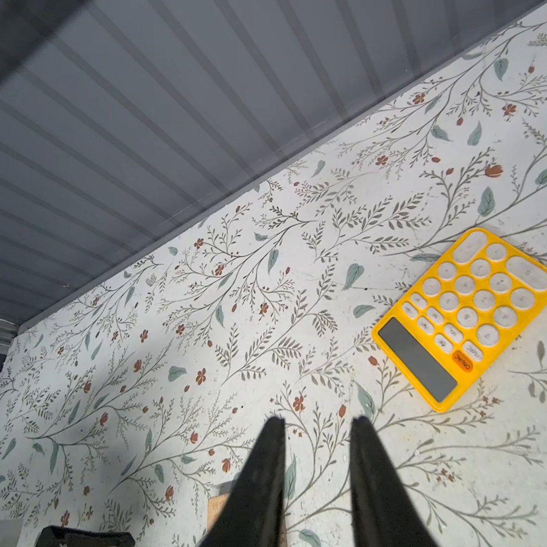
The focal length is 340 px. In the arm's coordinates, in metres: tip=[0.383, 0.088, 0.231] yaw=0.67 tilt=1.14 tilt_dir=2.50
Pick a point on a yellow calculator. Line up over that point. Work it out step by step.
Yellow calculator: pixel (465, 317)
Spot straight below the gripper: (456, 468)
Offset right in the picture ≈ 0.033 m
Offset up in the picture ≈ 0.098 m
Picture right, in the arm's axes = (cos(yaw), sin(yaw)) = (cos(0.67), sin(0.67)) = (0.784, 0.621)
Picture up, in the arm's axes = (-sin(yaw), cos(yaw)) = (-0.621, 0.784)
Move = offset right · picture right + offset up · picture up = 0.033 · (0.784, 0.621) + 0.098 · (-0.621, 0.784) = (-0.035, 0.097) m
Goal = tip + move = (0.383, 0.088) + (-0.035, 0.097) = (0.348, 0.185) m
Length of the move = √((-0.035)² + 0.097²) = 0.103 m
Already lined up (within 0.02 m)? 0.103 ≥ 0.02, so no
